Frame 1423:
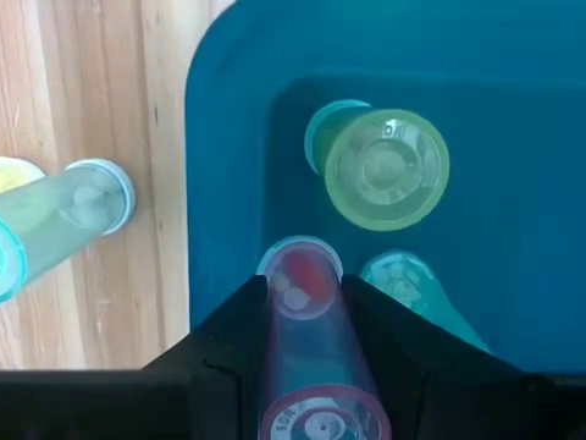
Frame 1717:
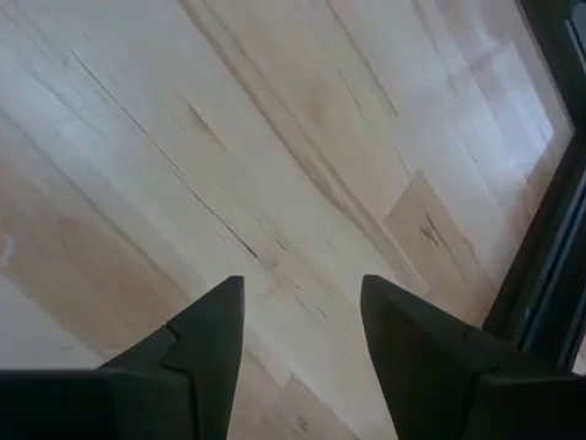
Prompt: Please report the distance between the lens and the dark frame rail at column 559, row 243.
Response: approx. 28.8 cm

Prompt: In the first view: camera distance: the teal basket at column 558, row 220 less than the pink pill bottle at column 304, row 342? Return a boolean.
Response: false

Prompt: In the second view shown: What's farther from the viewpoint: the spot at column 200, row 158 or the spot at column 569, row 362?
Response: the spot at column 569, row 362

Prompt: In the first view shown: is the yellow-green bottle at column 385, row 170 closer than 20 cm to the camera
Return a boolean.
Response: true

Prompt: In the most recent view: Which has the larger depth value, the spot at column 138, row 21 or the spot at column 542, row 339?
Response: the spot at column 542, row 339

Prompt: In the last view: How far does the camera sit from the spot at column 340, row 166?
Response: approx. 19.5 cm

